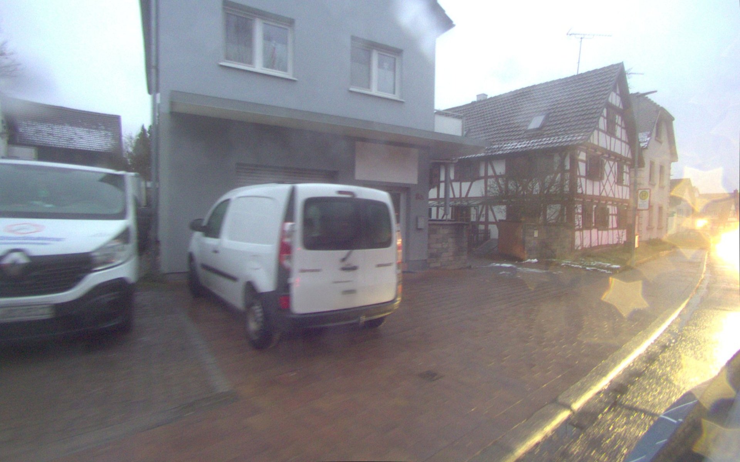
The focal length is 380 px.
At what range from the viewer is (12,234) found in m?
3.49

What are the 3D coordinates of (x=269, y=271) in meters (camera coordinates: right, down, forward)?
(-0.98, 0.45, 3.91)

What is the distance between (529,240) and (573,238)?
3197 millimetres

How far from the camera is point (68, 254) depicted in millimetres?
3597

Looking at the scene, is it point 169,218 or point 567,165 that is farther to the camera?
point 567,165

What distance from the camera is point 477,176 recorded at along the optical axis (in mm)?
19957

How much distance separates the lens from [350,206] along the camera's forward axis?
4207 mm

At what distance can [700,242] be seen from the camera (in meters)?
35.2

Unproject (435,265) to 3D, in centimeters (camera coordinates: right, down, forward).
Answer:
(201, 107, 1092)

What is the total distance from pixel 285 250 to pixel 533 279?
8016 millimetres

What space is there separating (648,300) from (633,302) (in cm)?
53

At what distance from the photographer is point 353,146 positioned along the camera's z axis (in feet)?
30.4

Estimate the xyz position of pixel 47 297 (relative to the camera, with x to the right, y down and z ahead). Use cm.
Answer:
(-282, 61, 340)

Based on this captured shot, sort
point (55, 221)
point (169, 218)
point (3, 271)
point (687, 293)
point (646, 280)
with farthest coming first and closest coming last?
point (646, 280) → point (687, 293) → point (169, 218) → point (55, 221) → point (3, 271)

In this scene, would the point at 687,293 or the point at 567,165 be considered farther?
the point at 567,165

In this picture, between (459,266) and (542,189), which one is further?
(542,189)

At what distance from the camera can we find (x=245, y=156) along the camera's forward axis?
316 inches

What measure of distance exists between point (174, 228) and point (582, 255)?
14223 mm

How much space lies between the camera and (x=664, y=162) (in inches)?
987

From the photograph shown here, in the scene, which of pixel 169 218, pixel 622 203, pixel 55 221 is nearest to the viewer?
pixel 55 221

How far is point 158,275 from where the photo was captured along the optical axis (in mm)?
7360

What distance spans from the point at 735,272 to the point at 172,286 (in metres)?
18.4

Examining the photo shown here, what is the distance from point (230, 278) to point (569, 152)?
631 inches
